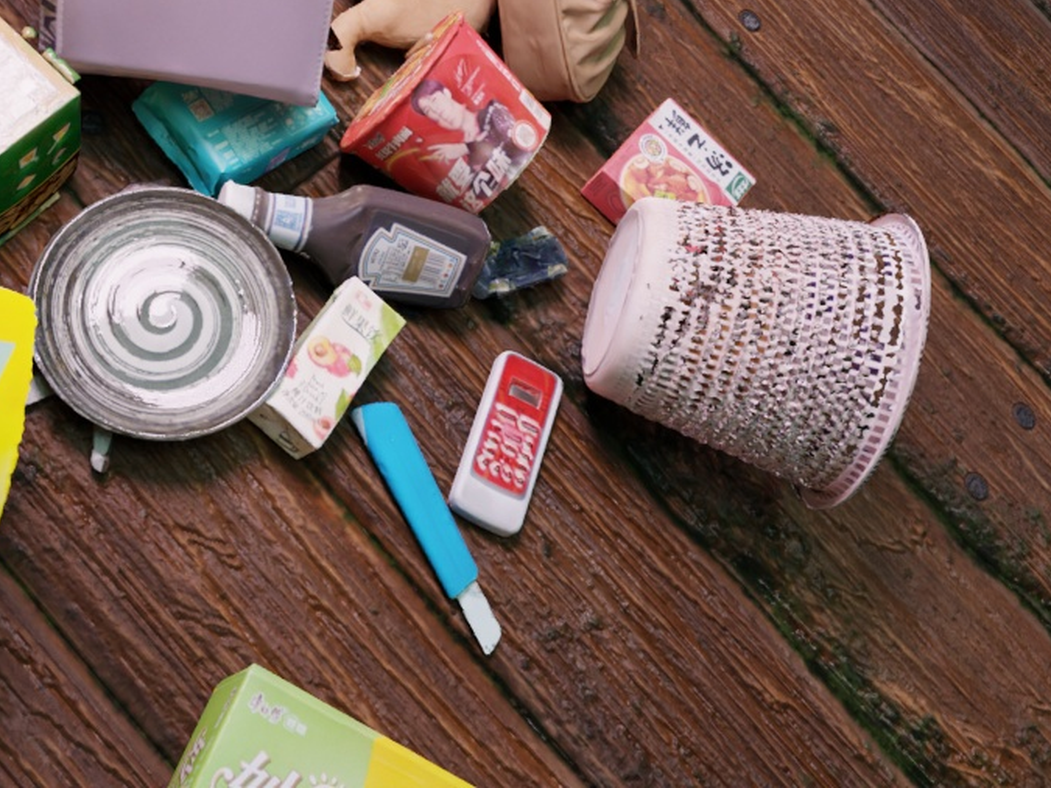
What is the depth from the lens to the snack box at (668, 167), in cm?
118.1
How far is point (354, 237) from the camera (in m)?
1.005
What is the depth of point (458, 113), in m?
1.020
